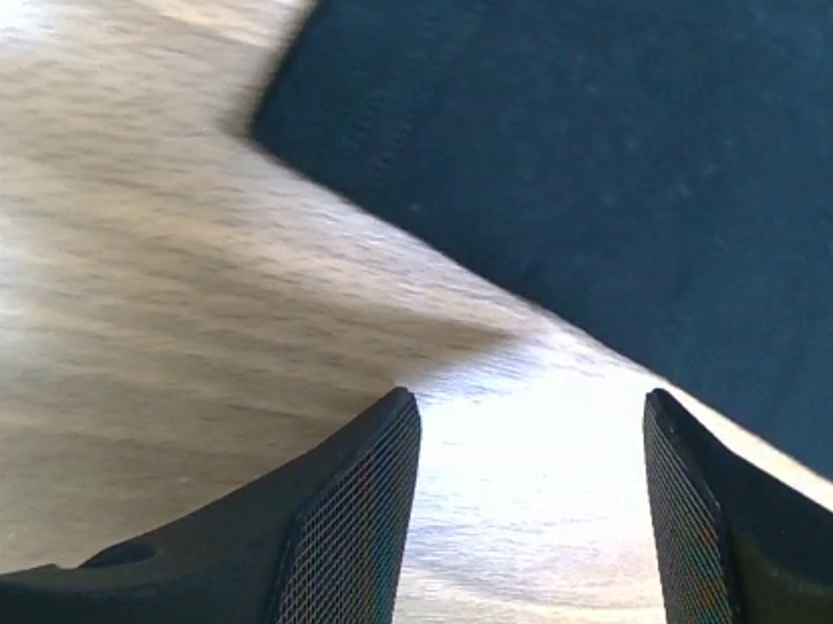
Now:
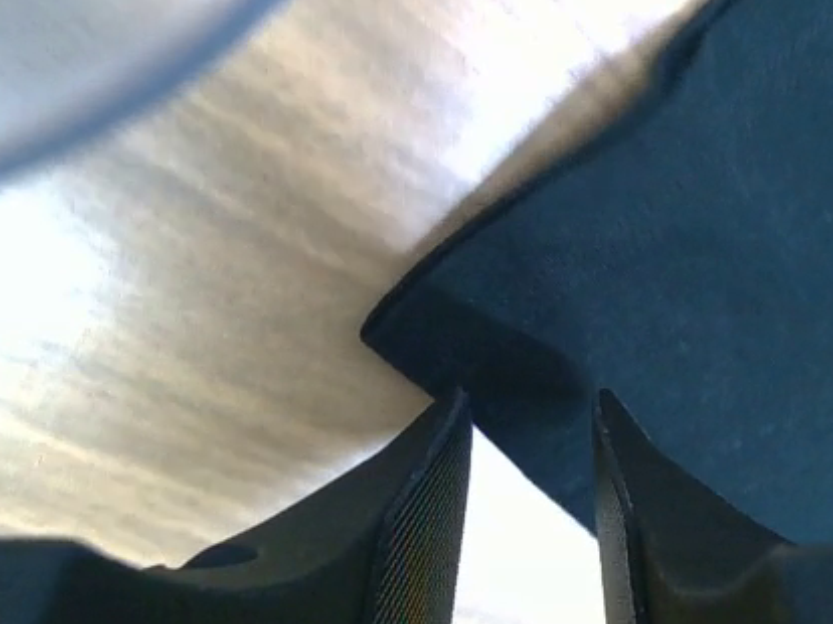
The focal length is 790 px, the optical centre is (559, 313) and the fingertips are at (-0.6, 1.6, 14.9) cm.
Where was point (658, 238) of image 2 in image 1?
out of view
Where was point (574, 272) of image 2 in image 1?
[466, 12]
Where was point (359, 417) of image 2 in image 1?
[272, 212]
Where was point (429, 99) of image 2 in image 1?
out of view
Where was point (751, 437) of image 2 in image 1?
[696, 181]
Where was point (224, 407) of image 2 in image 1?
[108, 217]
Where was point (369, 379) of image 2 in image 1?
[272, 163]
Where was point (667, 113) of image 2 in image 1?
out of view
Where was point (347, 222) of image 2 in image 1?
out of view
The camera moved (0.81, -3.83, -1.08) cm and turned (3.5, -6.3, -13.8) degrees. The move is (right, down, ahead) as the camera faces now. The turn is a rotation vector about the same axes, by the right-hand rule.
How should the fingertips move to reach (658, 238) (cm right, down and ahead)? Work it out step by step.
Match in image 1: out of view, so can't triangulate
Estimated depth ≈ 15.3 cm
Right of the camera = (x − centre x) × depth / focal length = (658 − 559) × 15.3 / 790 = 1.9 cm
Down from the camera = (y − centre y) × depth / focal length = (238 − 313) × 15.3 / 790 = -1.5 cm
From the fingertips = (right, down, depth) − fingertips = (1.9, -1.5, 15.3) − (-0.6, 1.6, 14.9) = (2.5, -3.1, 0.4) cm
Would closing now pinch that exact spot? no
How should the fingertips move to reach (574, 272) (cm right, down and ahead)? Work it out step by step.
Match in image 1: (466, 12)
Lens distortion: small
With the camera's turn undone = (466, 12) rotated by (-3.5, 6.3, 13.8) degrees = (620, 63)
Shift in y = 63 − 272 = -209 px
Pixels from centre = 63 − 313 = -250 px
Depth = (focal length × move down − pixels from centre × move ahead) / shift = (790 × (-3.83) − (-250) × (-1.08)) / (-209) = (-3025.7 − 270) / (-209) = -3295.7 / (-209) = 15.8 cm
Right of the camera = (x − centre x) × depth / focal length = (574 − 559) × 15.8 / 790 = 0.3 cm
Down from the camera = (y − centre y) × depth / focal length = (272 − 313) × 15.8 / 790 = -0.8 cm
From the fingertips = (right, down, depth) − fingertips = (0.3, -0.8, 15.8) − (-0.6, 1.6, 14.9) = (0.9, -2.4, 0.9) cm
Would closing now pinch that exact spot? no
